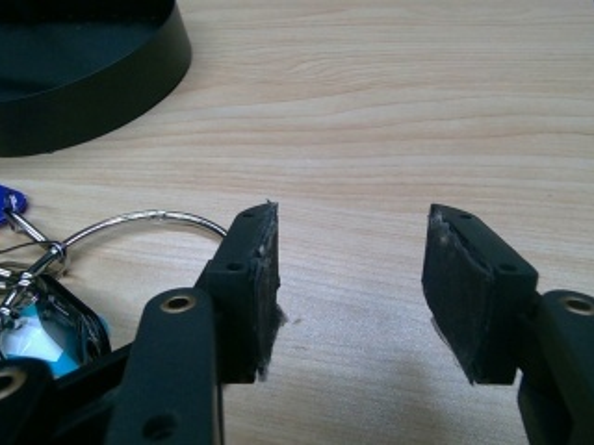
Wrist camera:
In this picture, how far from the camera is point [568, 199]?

The camera sees point [568, 199] at a depth of 15.2cm.

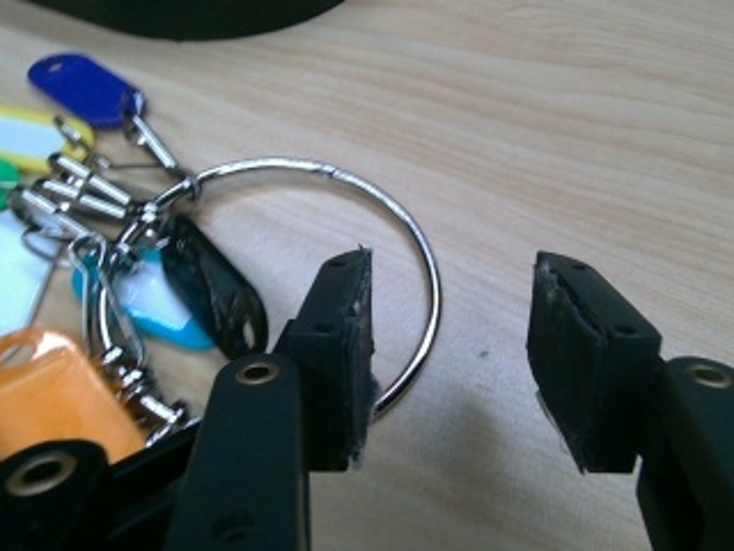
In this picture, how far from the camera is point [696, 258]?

The camera sees point [696, 258] at a depth of 14.6cm.

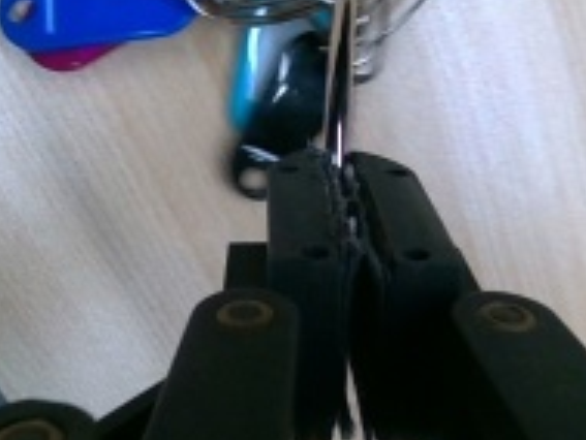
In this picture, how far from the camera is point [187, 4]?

The camera sees point [187, 4] at a depth of 15.9cm.

